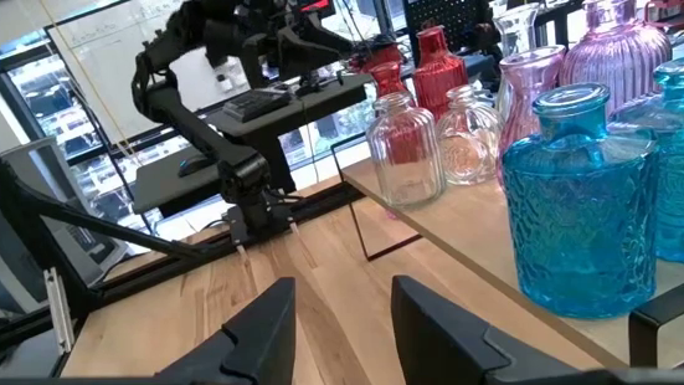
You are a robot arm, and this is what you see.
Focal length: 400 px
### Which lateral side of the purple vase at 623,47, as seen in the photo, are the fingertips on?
left

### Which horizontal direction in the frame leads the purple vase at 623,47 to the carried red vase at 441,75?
left

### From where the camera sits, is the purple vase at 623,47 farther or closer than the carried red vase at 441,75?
closer

